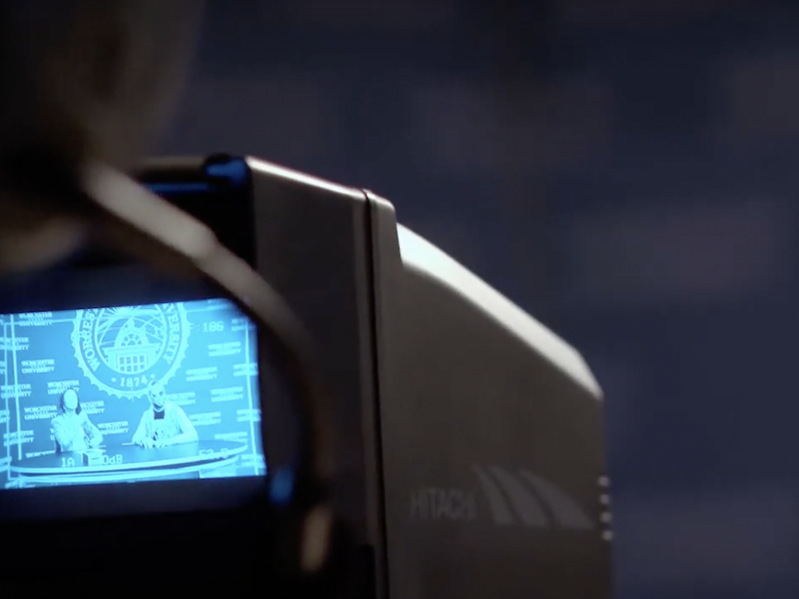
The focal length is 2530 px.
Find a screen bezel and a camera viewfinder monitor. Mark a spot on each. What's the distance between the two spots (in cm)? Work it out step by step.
Screen bezel: at (104, 492), depth ≈ 122.5 cm
Camera viewfinder monitor: at (124, 410), depth ≈ 123.9 cm
Difference in the image plane ≈ 4.1 cm
Depth difference = 123.9 − 122.5 = 1.4 cm
Straight-line distance = √(difference in the image plane² + depth difference²) = √(4.1² + 1.4²) = 4.3 cm
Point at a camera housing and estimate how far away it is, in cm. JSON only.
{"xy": [202, 544], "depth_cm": 120.2}
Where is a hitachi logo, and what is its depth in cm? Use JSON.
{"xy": [505, 502], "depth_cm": 129.0}
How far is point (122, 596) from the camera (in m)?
1.207
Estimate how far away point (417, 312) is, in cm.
123.3
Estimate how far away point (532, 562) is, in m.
1.317
